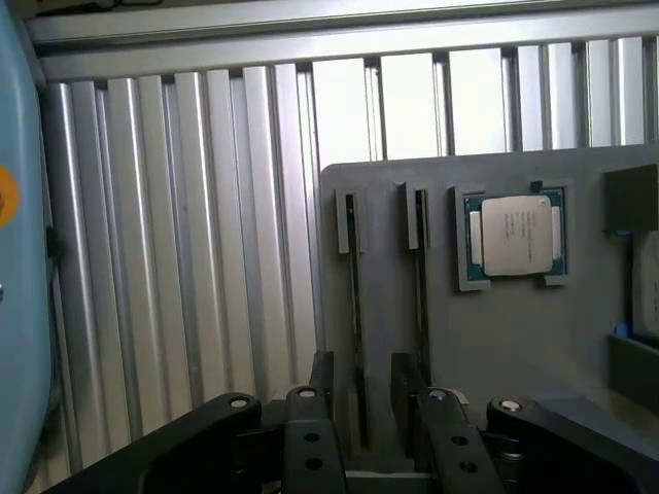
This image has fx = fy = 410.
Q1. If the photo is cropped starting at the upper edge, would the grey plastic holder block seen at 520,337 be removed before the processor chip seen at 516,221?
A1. no

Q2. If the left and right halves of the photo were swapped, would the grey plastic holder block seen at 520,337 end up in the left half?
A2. yes

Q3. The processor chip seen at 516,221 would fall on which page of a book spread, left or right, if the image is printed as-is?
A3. right

